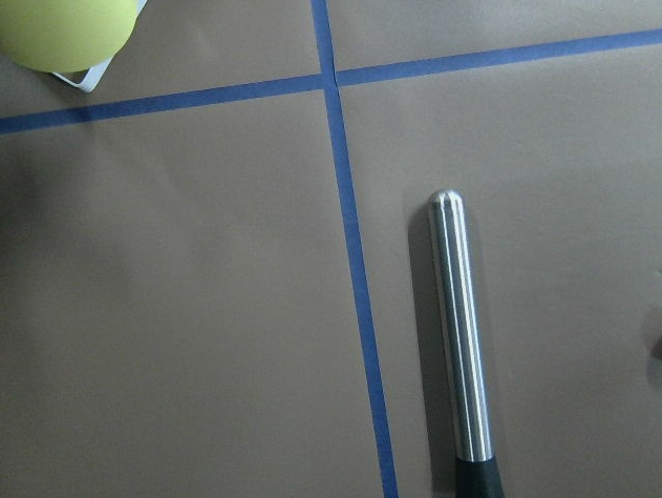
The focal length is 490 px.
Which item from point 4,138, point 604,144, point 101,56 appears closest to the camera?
point 101,56

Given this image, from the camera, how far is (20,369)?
1.030 feet

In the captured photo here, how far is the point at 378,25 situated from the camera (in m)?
0.32

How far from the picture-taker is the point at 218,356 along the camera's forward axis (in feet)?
1.05

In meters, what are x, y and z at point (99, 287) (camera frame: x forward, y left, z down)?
(0.315, 0.150, 0.025)

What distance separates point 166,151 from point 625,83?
0.31m

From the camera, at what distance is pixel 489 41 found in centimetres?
32.2

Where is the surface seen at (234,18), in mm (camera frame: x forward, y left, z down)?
(313, 62, -147)

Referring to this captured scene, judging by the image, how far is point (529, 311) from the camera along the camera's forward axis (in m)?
0.33

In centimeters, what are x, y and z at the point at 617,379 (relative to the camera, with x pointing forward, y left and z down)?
(33.5, -19.8, 9.0)

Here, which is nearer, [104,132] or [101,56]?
[101,56]

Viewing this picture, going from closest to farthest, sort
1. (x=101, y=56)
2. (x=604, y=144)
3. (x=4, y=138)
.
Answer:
(x=101, y=56), (x=4, y=138), (x=604, y=144)

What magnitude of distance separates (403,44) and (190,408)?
276 millimetres

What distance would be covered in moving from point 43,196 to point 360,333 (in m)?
0.22

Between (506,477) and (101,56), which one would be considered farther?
(506,477)

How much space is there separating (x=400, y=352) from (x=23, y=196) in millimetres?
263

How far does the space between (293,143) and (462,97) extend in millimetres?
116

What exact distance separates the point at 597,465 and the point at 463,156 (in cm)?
23.4

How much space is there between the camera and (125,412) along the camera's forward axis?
1.046 feet

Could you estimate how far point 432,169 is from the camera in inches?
12.73

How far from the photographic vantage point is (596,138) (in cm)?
32.8

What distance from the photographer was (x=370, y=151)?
1.053ft
